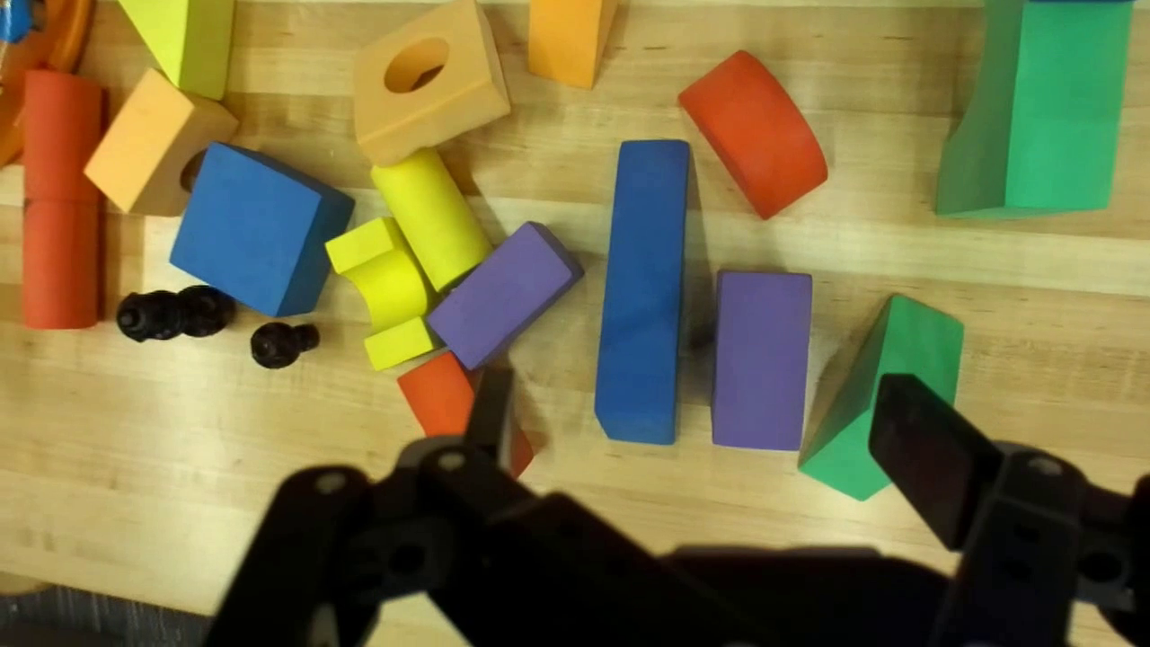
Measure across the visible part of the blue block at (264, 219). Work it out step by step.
True size ~ 7.9 cm
Edges: (232, 297), (287, 166)
Apparent size = sqrt((287 - 232)**2 + (297 - 166)**2) = 142 px
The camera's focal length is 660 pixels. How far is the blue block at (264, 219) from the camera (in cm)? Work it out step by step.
Distance = focal length * true size / apparent size = 660 * 7.9 / 142 = 36.7 cm
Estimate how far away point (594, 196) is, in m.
0.362
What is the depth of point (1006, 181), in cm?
25.4
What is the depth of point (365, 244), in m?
0.349
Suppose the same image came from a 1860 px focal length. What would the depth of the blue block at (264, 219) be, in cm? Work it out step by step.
Distance = focal length * true size / apparent size = 1860 * 7.9 / 142 = 103.5 cm
